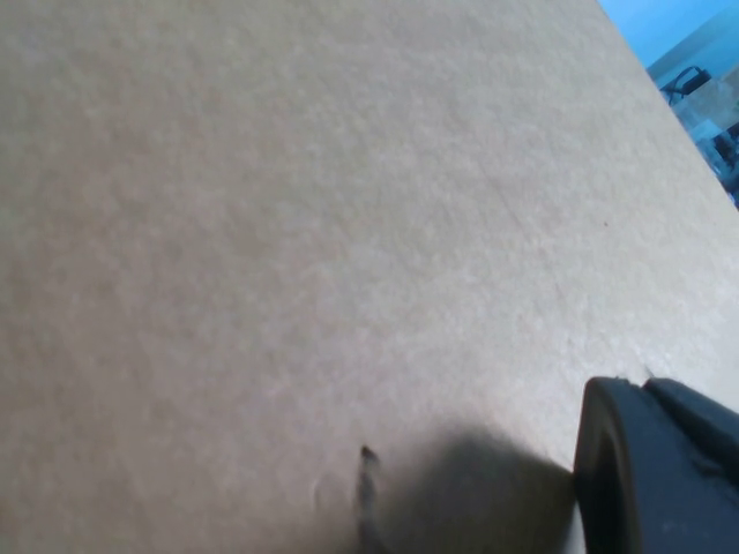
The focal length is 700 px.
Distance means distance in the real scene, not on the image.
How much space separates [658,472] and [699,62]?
1.256m

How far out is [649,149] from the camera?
0.218 metres

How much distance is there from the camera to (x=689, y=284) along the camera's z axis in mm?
187

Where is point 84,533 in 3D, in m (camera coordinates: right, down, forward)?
(-0.027, 0.023, 0.066)

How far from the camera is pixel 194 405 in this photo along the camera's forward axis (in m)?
0.079

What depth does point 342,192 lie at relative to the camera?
0.113m

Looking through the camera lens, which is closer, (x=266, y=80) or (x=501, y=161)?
(x=266, y=80)

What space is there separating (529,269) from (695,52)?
115.8cm

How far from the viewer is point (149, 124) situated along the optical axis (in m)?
0.093

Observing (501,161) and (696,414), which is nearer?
(696,414)

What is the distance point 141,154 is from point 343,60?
0.175ft

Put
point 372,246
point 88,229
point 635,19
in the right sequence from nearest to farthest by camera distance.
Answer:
1. point 88,229
2. point 372,246
3. point 635,19

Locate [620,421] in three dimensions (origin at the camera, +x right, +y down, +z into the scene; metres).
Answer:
(0.034, 0.019, 0.097)

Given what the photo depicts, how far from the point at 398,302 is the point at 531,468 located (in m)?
0.033

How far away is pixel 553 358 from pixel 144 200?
0.256ft

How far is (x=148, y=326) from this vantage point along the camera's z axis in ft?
0.262

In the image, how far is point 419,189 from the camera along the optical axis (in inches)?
5.04

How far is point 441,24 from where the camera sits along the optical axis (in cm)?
16.5

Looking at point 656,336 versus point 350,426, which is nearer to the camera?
point 350,426

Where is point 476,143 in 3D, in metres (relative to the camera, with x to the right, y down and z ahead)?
(0.022, -0.030, 0.149)

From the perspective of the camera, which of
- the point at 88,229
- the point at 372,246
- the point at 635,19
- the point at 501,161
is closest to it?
the point at 88,229

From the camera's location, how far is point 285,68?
0.386 feet
